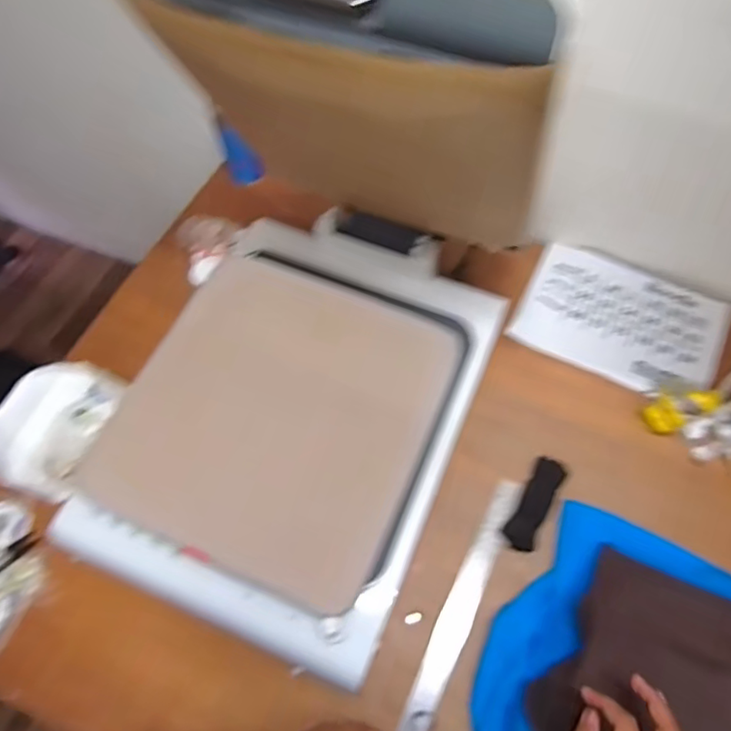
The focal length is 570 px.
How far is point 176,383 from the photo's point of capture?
2.545ft

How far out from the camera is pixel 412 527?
0.713 m

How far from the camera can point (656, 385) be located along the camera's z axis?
838mm

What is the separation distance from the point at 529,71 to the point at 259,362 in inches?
19.18

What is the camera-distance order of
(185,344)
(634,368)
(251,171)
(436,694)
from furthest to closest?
(251,171) > (634,368) > (185,344) > (436,694)

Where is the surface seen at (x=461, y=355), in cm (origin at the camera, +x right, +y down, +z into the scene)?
(13.1, -1.5, 78.0)

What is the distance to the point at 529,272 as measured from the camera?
941 millimetres

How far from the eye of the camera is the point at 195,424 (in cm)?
76.6

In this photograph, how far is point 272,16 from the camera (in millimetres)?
484

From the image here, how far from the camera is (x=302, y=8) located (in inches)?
18.50

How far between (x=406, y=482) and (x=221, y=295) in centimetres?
35.7

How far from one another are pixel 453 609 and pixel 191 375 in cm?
45.3

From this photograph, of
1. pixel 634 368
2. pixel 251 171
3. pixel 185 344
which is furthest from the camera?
pixel 251 171

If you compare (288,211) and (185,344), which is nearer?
(185,344)

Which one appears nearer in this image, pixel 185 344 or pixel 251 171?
pixel 185 344

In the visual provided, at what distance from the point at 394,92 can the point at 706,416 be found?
2.025 feet

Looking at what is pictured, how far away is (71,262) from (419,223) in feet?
5.026

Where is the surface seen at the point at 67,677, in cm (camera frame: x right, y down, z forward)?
(-36.9, 38.4, 74.9)

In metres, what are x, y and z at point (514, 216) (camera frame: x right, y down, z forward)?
(0.203, -0.204, 0.765)

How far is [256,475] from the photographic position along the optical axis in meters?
0.738

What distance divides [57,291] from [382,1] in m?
1.783

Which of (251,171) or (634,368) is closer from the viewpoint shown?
(634,368)

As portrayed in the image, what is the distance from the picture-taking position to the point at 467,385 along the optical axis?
783 millimetres
